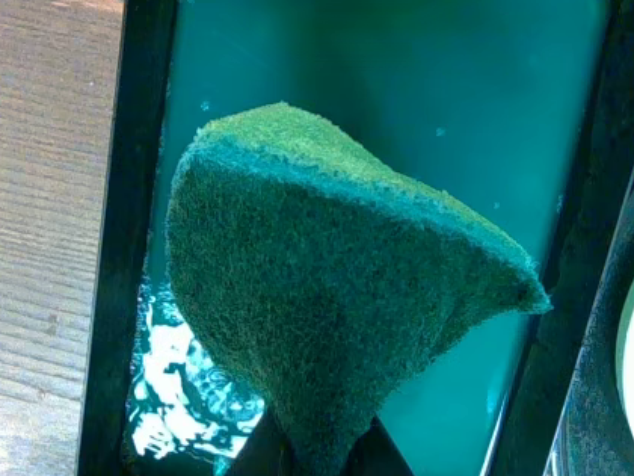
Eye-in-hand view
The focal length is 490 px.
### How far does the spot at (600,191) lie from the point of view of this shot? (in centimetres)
about 19 cm

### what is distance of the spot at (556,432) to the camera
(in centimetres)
about 19 cm

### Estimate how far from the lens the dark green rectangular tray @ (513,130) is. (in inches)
about 8 in

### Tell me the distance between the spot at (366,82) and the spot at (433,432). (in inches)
about 6 in

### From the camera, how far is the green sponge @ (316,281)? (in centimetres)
about 8 cm

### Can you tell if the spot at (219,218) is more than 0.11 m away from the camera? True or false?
false

